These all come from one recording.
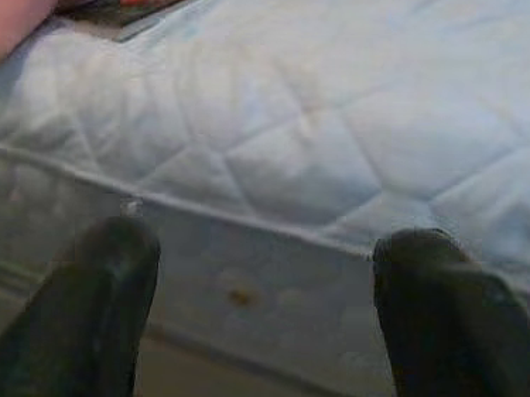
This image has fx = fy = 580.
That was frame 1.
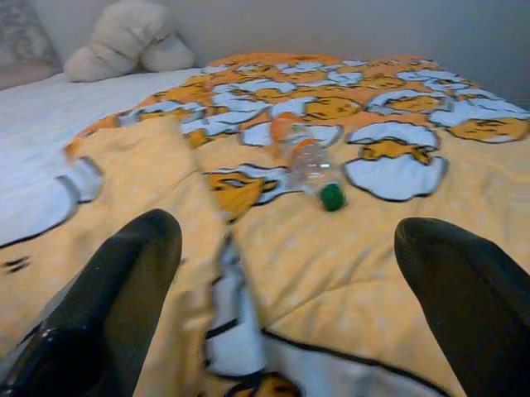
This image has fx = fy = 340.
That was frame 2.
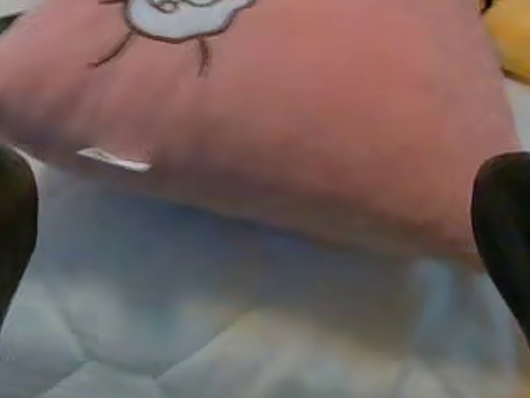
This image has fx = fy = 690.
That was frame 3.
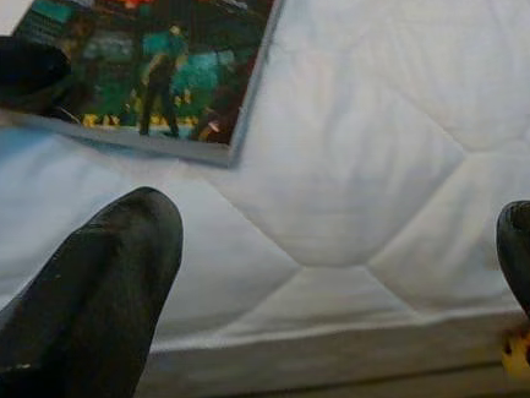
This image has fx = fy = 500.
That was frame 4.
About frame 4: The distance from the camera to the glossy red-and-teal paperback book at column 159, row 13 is twenty-nine centimetres.
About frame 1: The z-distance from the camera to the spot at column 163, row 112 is fifty-seven centimetres.
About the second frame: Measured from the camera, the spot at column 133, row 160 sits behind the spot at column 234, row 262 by twelve centimetres.
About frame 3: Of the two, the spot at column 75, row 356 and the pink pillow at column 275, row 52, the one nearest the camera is the pink pillow at column 275, row 52.
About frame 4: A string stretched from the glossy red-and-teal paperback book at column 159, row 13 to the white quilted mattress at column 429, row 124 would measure seventeen centimetres.
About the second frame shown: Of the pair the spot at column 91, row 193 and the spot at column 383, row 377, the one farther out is the spot at column 91, row 193.
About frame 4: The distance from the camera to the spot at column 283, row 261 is twenty-eight centimetres.
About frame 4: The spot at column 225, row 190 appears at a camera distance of twenty-seven centimetres.
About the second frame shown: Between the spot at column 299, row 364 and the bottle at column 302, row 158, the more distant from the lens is the bottle at column 302, row 158.
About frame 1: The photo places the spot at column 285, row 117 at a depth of fifty-three centimetres.
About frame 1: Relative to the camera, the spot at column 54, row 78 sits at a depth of sixty-four centimetres.
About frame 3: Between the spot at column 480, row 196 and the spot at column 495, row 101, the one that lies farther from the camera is the spot at column 495, row 101.
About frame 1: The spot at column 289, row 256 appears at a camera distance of fifty-three centimetres.
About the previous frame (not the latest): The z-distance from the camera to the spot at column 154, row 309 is thirty-six centimetres.
